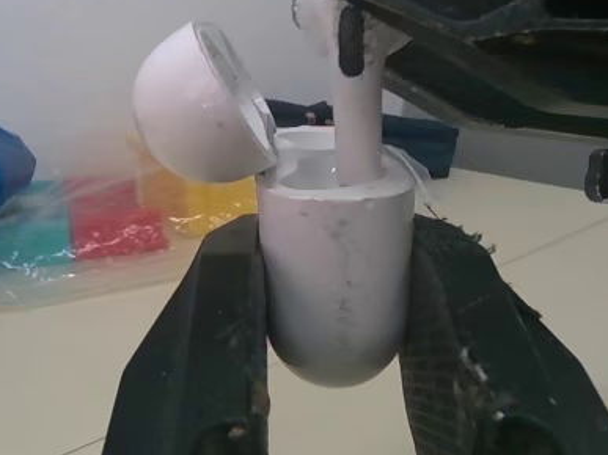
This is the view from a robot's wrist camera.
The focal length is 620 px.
Report the depth value at the white plastic earbud at (355, 124). Answer in cm. Roughly is fine. Digits only.
7
What's the range from the camera to the spot at pixel (0, 316), in cm? Roughly is fine. Digits only.
34
what is distance of the open white earbud case at (336, 308) to the camera
Answer in cm. Roughly is fine. Digits only.
8
